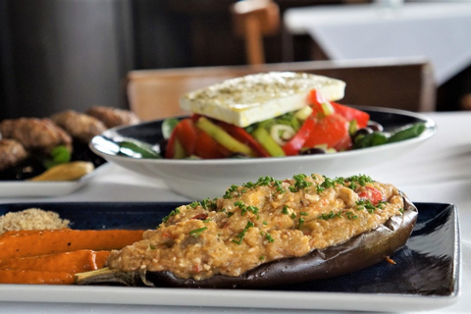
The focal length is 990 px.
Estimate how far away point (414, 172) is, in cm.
79.7
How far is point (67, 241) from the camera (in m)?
0.60
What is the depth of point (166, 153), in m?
0.77
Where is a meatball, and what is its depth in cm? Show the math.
Pixel: (78, 125)
Endpoints: (51, 117), (105, 130)
Size in the image = √((105 - 51)² + (130 - 117)²) = 56 px
True size ≈ 5.4 cm
Depth = focal length · true size / size in the image = 990 · 5.4 / 56 = 95.5 cm
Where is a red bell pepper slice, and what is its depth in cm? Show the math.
Pixel: (339, 109)
Endpoints: (309, 97), (367, 121)
Size in the image = √((367 - 309)² + (121 - 97)²) = 63 px
True size ≈ 4.9 cm
Depth = focal length · true size / size in the image = 990 · 4.9 / 63 = 77.0 cm
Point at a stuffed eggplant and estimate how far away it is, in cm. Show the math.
Pixel: (268, 236)
Endpoints: (77, 278), (415, 210)
Size in the image = √((415 - 77)² + (278 - 210)²) = 345 px
True size ≈ 19.2 cm
Depth = focal length · true size / size in the image = 990 · 19.2 / 345 = 55.1 cm
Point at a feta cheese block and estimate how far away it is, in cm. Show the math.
Pixel: (260, 95)
Endpoints: (182, 107), (344, 83)
Size in the image = √((344 - 182)² + (107 - 83)²) = 164 px
True size ≈ 12.5 cm
Depth = focal length · true size / size in the image = 990 · 12.5 / 164 = 75.5 cm
